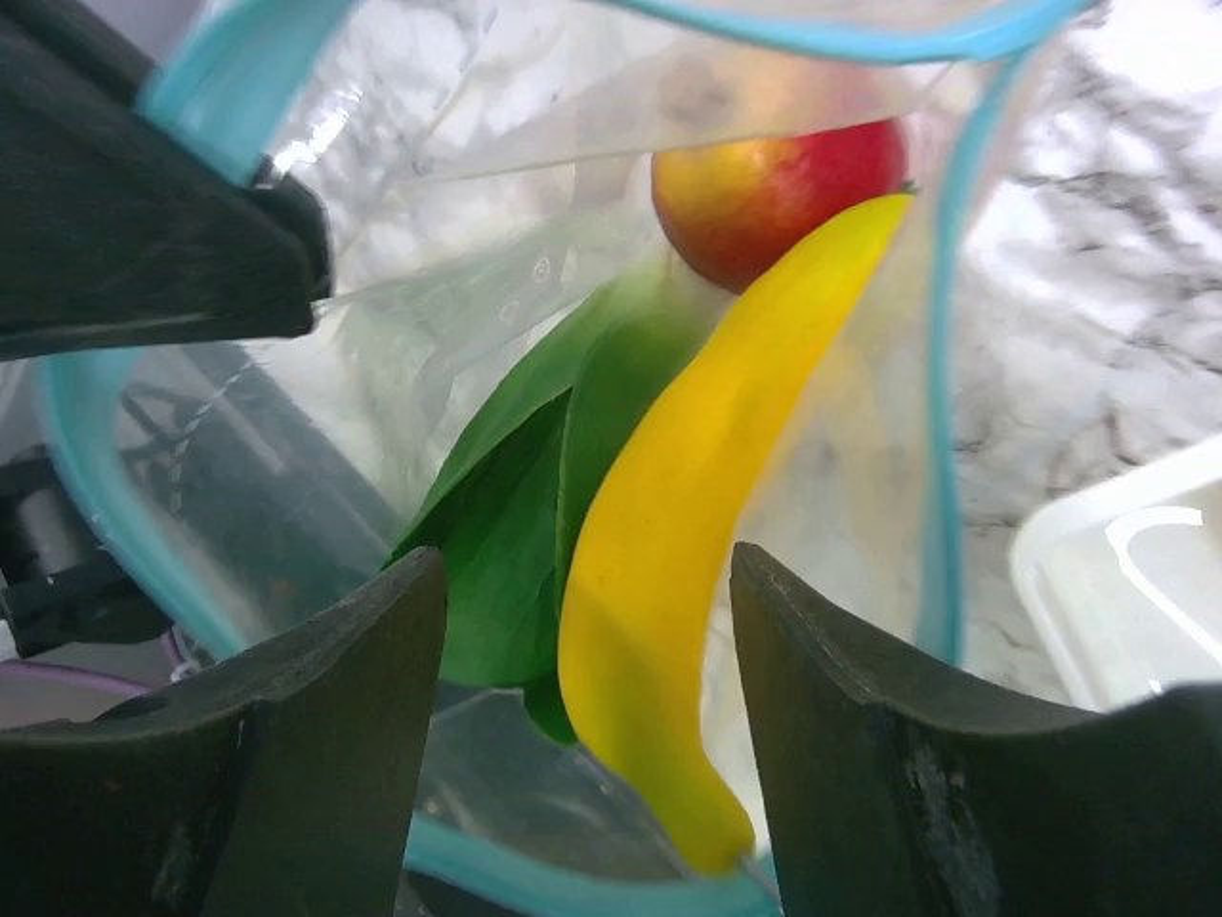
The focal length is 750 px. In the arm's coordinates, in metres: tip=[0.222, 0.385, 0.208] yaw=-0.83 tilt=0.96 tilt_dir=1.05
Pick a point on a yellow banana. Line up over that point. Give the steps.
Yellow banana: pixel (655, 535)
Where the gripper would land: (647, 547)
Gap right in the picture ~ 0.002 m
Gap up in the picture ~ 0.002 m
Picture right, in the arm's axes = (cos(yaw), sin(yaw)) = (cos(-0.83), sin(-0.83)) = (0.675, -0.738)
Picture up, in the arm's axes = (-sin(yaw), cos(yaw)) = (0.738, 0.675)
Move = gap right * picture right + gap up * picture up = 0.002 * (0.675, -0.738) + 0.002 * (0.738, 0.675) = (0.003, 0.000) m
Goal = tip + move = (0.222, 0.385) + (0.003, 0.000) = (0.225, 0.385) m
Length of the move = sqrt(0.003**2 + 0.000**2) = 0.003 m
Lined up to begin with (within 0.02 m)? 0.003 < 0.02, so yes
